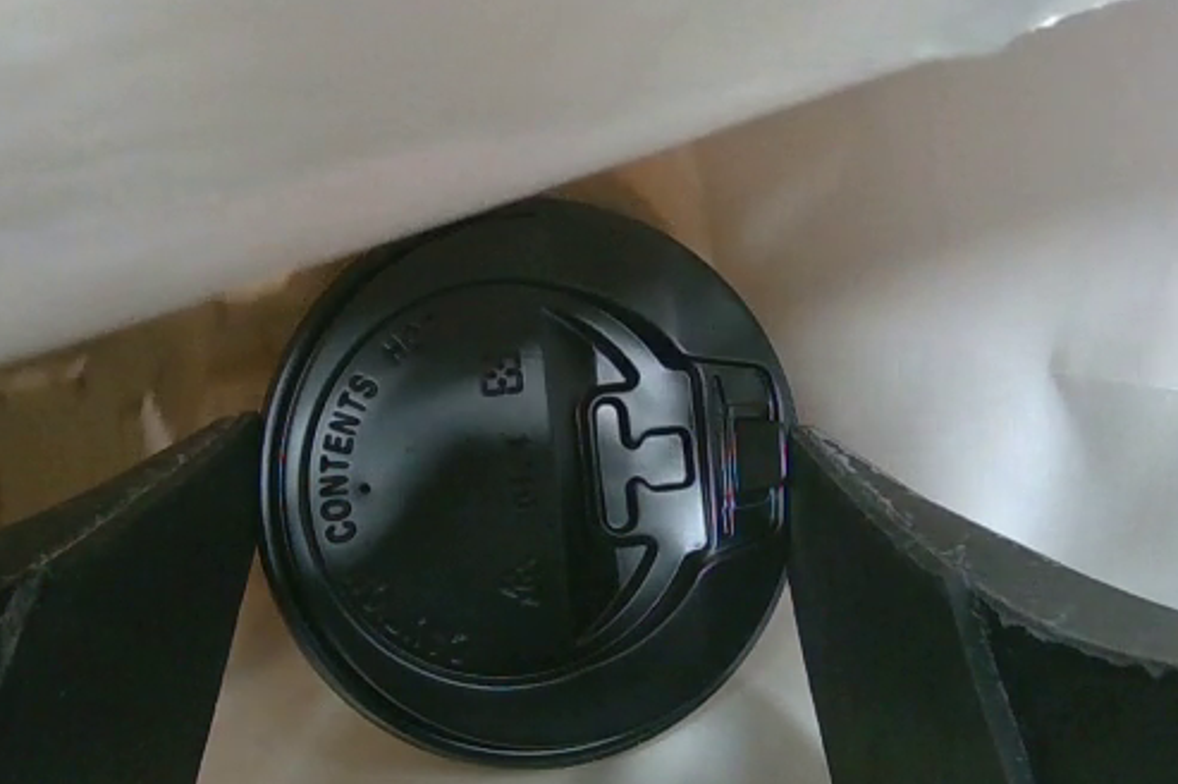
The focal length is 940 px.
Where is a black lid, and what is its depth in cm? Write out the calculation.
Pixel: (531, 414)
Endpoints: (511, 763), (540, 202)
Span in pixels = √((540 - 511)² + (763 - 202)²) = 562 px
Actual span ≈ 8.2 cm
Depth = focal length · actual span / span in pixels = 940 · 8.2 / 562 = 13.7 cm
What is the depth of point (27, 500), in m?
0.144
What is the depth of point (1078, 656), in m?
0.068
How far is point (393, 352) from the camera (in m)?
0.138
